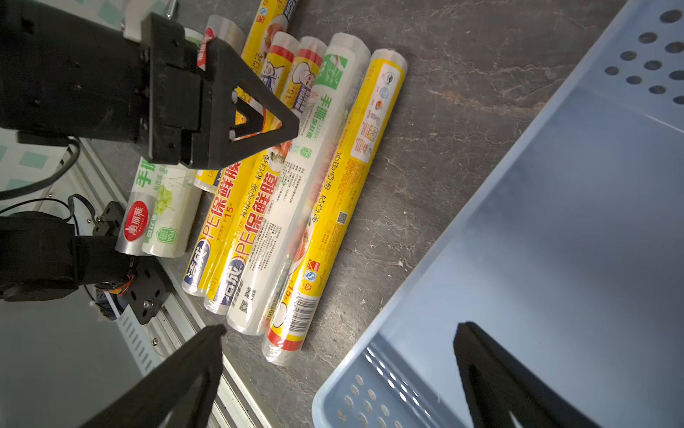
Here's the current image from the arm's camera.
The end effector points straight at the roll located at [347, 54] after shifting 1 cm right and 11 cm up.
The camera sees the roll located at [347, 54] at a depth of 25 cm.
